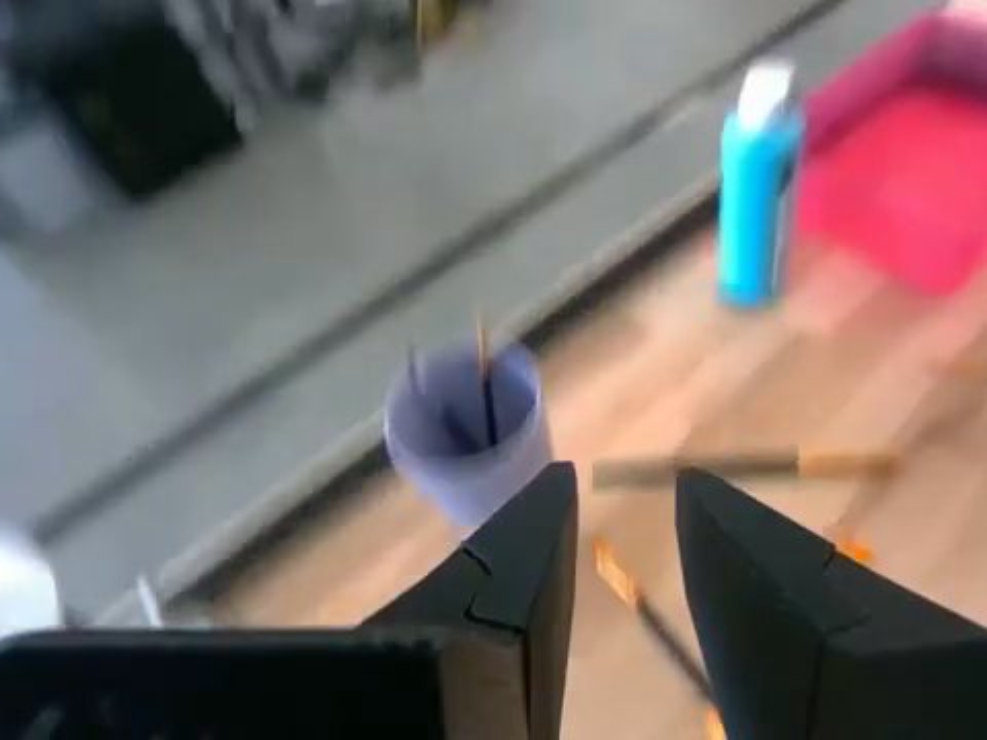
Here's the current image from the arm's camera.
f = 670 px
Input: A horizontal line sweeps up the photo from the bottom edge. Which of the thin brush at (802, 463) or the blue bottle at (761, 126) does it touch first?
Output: the thin brush
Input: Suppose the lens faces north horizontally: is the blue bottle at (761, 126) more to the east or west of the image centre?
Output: east
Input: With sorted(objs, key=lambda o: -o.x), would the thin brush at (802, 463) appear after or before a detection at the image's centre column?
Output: before
